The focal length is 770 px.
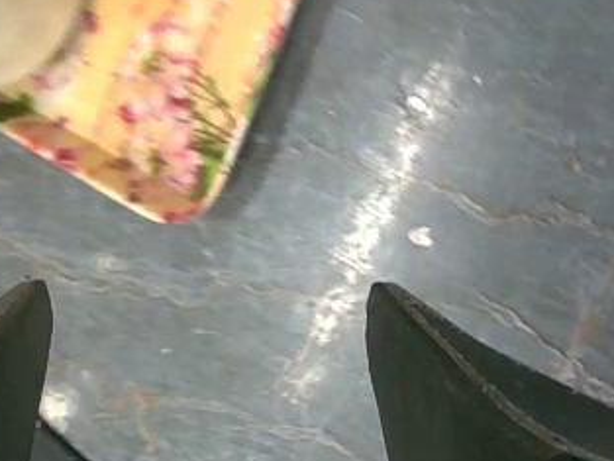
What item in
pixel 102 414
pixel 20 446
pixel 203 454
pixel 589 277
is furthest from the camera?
pixel 102 414

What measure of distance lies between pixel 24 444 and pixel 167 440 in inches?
6.87

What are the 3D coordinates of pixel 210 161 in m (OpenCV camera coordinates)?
(-0.035, -0.025, 0.276)

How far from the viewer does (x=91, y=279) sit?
308 millimetres

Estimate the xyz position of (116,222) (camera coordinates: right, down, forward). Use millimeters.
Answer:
(-76, -3, 300)

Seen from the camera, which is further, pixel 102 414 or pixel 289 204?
pixel 102 414

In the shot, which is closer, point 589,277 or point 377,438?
point 589,277

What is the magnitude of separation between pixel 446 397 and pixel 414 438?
19 mm

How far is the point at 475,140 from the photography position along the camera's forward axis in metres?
0.237

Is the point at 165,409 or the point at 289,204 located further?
the point at 165,409

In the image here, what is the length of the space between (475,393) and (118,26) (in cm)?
23.8

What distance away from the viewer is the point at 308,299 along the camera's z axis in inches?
10.41

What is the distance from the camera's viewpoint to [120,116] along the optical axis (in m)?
0.293

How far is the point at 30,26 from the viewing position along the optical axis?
10.87 inches

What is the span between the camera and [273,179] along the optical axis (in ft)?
0.880

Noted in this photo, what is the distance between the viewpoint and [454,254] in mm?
242

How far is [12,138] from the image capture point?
0.325 metres

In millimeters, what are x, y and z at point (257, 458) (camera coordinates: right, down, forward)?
(-18, 81, 276)

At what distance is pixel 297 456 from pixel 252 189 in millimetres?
94

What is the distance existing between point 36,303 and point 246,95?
0.491 ft

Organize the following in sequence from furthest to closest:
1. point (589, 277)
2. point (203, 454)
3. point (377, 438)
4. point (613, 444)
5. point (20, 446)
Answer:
point (203, 454) > point (377, 438) > point (589, 277) > point (20, 446) > point (613, 444)

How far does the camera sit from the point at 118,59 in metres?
0.291

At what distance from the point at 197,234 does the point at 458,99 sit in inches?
4.18
